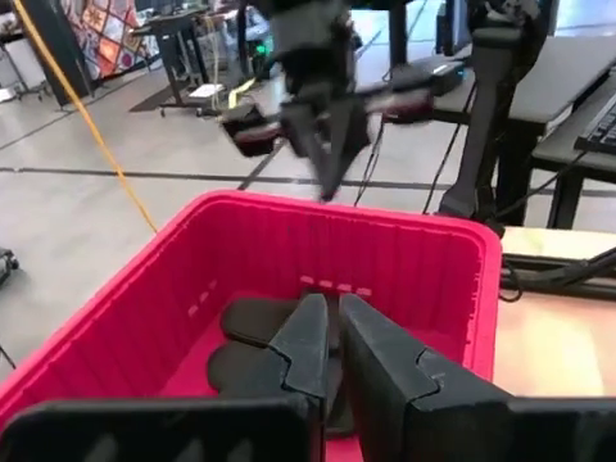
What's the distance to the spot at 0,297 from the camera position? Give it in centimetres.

233.1 centimetres.

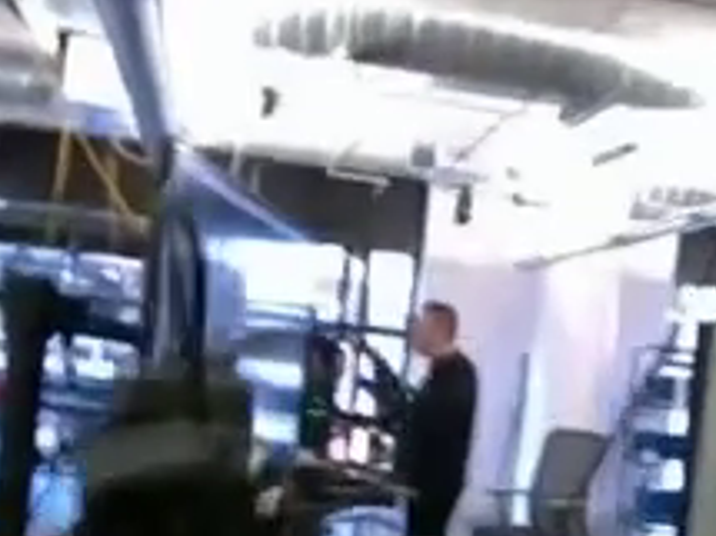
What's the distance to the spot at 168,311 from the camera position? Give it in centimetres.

110.9 centimetres.

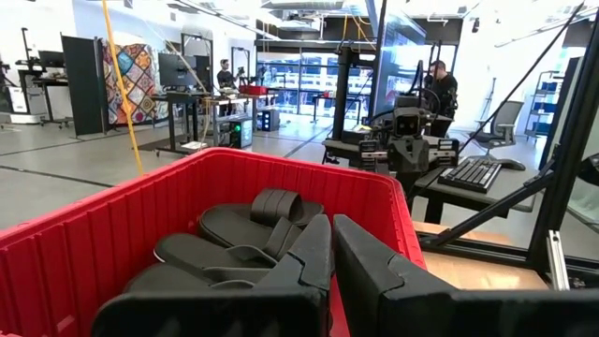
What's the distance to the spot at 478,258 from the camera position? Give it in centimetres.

73.1 centimetres.

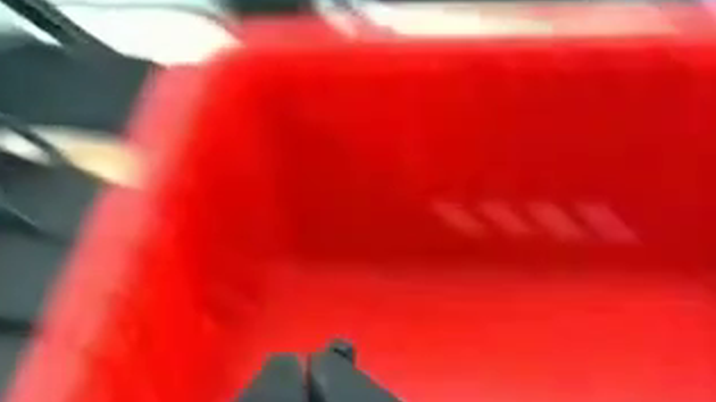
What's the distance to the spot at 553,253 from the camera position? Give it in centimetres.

53.4 centimetres.

